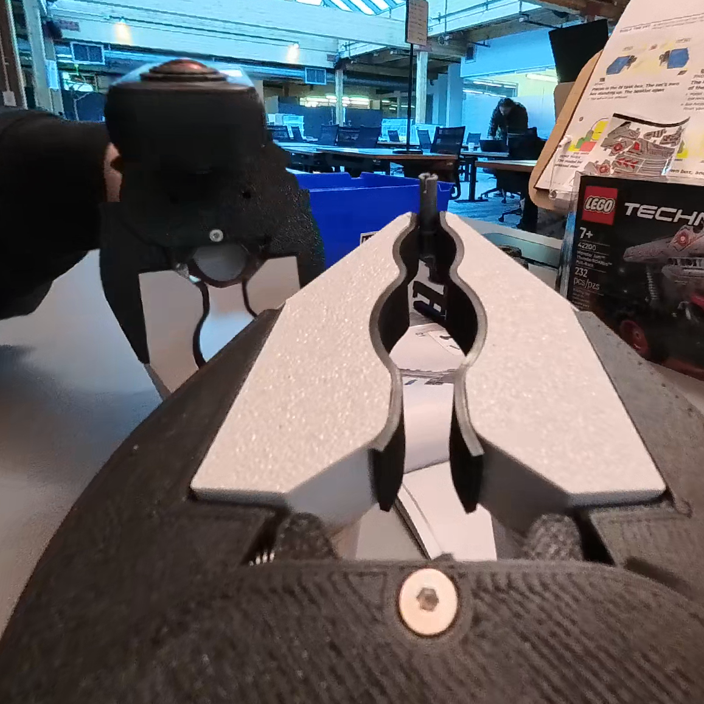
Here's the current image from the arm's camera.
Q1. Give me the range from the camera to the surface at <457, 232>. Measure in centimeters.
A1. 11.3cm

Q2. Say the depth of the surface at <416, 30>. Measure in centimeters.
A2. 326.4cm

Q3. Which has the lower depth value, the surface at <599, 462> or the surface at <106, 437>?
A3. the surface at <599, 462>

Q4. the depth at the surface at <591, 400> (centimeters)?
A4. 7.4cm

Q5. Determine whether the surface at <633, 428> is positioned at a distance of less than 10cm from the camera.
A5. yes

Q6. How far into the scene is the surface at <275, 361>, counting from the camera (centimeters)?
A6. 8.7cm

